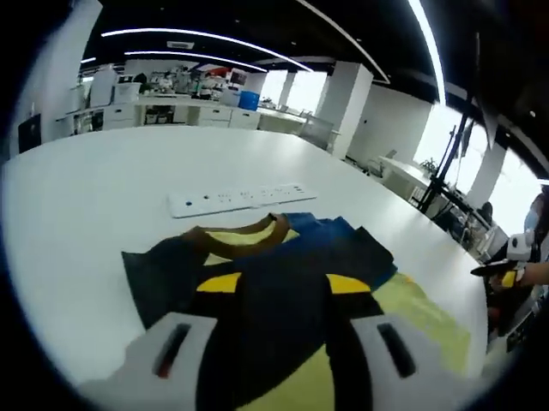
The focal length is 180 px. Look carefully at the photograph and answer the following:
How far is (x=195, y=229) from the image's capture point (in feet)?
0.662

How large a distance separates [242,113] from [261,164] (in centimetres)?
191.8

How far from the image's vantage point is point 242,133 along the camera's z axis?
0.754 meters

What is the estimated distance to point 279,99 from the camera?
5957mm

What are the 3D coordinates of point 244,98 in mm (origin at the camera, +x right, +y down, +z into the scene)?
(-510, -1429, 2187)

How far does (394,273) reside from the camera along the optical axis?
225 mm

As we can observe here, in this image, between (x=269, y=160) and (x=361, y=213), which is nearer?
(x=361, y=213)

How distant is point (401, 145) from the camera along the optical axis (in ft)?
12.442

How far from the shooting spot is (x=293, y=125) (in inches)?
110.18

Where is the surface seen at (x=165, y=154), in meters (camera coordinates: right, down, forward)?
(-0.289, -0.116, 0.374)

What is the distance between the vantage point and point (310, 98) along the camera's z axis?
199.88 inches

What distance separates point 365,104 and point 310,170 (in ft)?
17.020

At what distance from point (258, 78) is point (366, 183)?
7.530m

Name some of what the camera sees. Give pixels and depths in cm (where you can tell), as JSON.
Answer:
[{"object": "blue bin", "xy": [249, 100], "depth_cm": 219.2}, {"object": "big white table", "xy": [94, 197]}, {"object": "white power strip", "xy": [241, 199], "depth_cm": 30.5}]

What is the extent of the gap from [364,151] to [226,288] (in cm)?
528.8

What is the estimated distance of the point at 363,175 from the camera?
2.337 feet

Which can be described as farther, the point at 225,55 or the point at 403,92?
the point at 225,55

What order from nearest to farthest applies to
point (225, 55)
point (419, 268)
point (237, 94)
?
1. point (419, 268)
2. point (237, 94)
3. point (225, 55)
